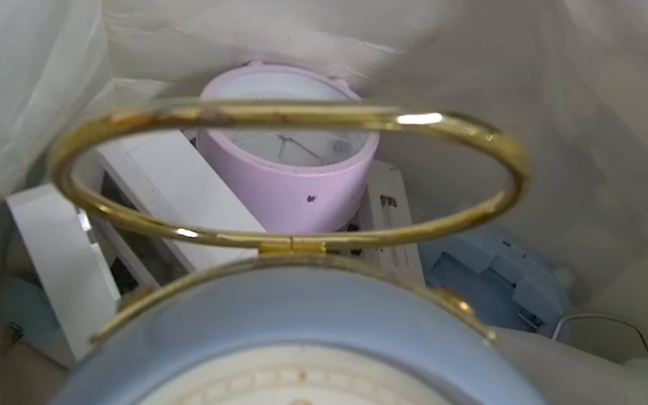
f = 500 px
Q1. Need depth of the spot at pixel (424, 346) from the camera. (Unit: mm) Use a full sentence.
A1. Looking through the camera, the spot at pixel (424, 346) is about 66 mm away.

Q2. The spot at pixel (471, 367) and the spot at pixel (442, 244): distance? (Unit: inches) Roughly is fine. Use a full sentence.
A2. distance from the spot at pixel (471, 367) to the spot at pixel (442, 244) is roughly 8 in

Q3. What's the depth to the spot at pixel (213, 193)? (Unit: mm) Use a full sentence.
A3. The camera sees the spot at pixel (213, 193) at a depth of 187 mm.

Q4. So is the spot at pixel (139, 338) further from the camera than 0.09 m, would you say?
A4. Nope.

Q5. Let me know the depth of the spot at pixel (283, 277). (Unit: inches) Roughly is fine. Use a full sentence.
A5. The depth of the spot at pixel (283, 277) is 3 in.

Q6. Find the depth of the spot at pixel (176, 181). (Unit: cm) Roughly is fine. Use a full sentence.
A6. Measured from the camera, the spot at pixel (176, 181) is 18 cm away.

